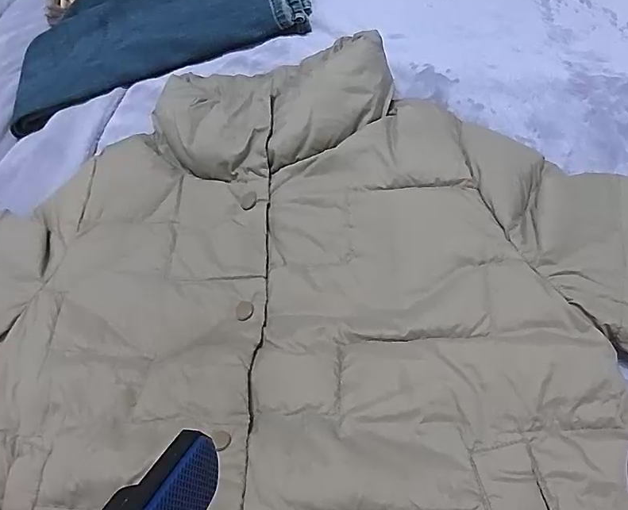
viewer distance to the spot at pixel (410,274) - 343 mm.
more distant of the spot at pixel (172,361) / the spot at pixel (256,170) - The spot at pixel (256,170).
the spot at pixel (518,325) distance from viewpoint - 303 mm.
